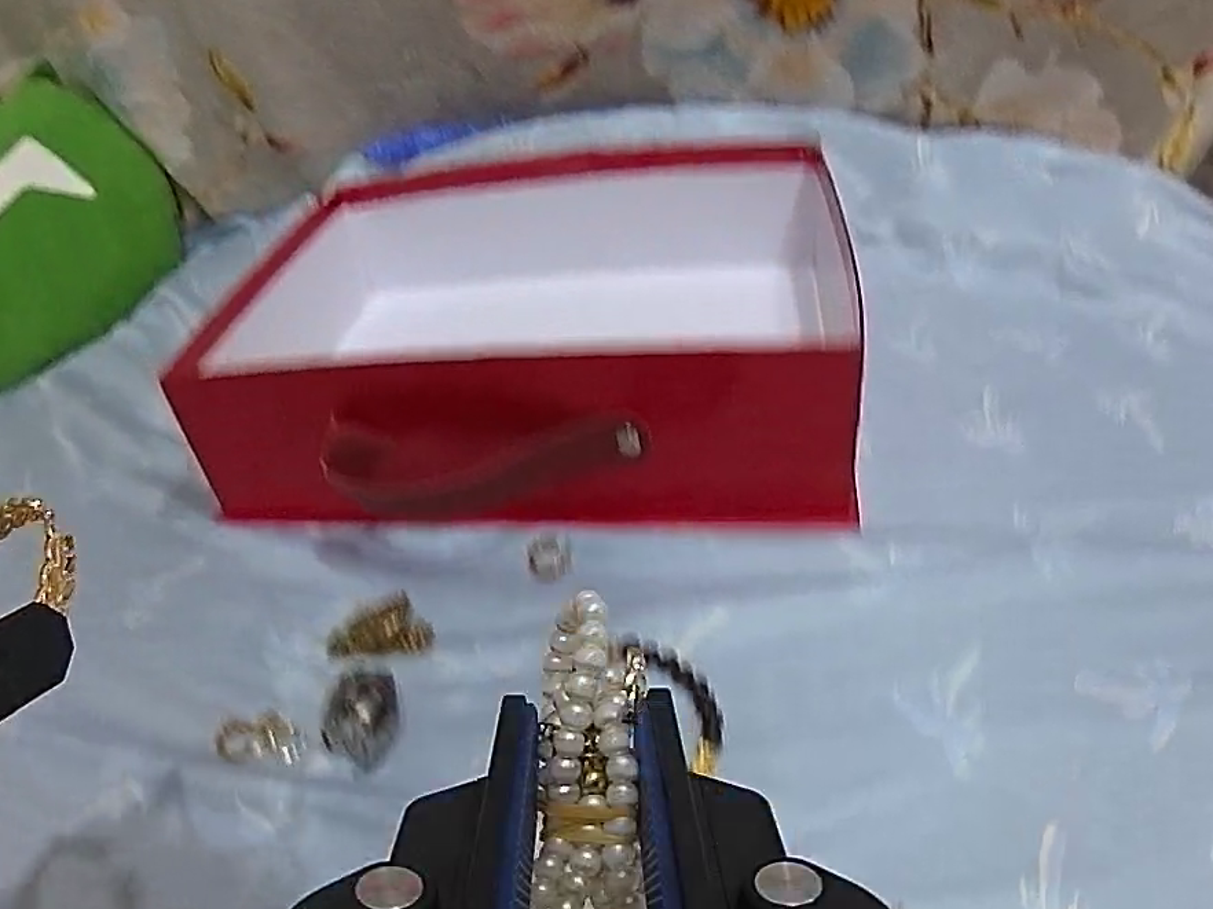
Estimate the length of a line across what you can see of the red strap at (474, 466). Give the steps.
Actual size ≈ 13.0 cm
Opposite edges: (323, 471), (626, 463)
Apparent size = √((626 - 323)² + (471 - 463)²) = 303 px
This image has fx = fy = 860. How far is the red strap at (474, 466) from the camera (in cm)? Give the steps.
Distance from the camera = focal length · actual size / apparent size = 860 · 13.0 / 303 = 36.9 cm
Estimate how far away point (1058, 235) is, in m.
0.496
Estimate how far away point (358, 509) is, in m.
0.408
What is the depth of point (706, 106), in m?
0.622
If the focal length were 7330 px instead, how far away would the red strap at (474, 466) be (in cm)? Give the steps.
Distance from the camera = focal length · actual size / apparent size = 7330 · 13.0 / 303 = 314.5 cm
